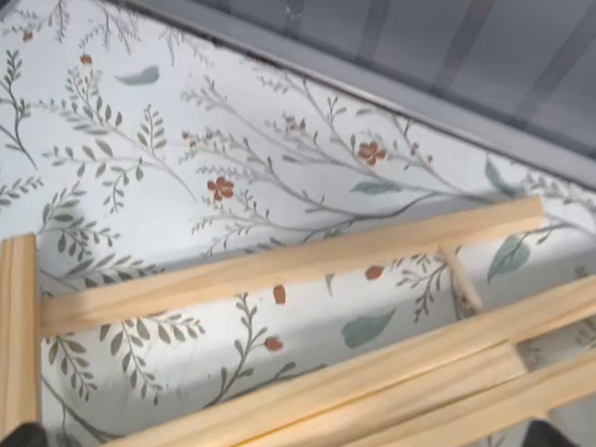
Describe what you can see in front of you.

Several pale wooden bars, some joined together, lie on a white surface printed with leafy branches and small reddish flowers. A short wooden peg sticks out from one of the bars. Along the top is a grey edge with a darker, striped grey area beyond it.

How far is the point seen at (17, 338) located from the long slats seen at (284, 413)?

That's roughly 114 millimeters.

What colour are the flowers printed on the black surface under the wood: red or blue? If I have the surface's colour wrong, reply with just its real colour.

White

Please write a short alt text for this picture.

Pale wooden bars resting on a white surface with a botanical print.

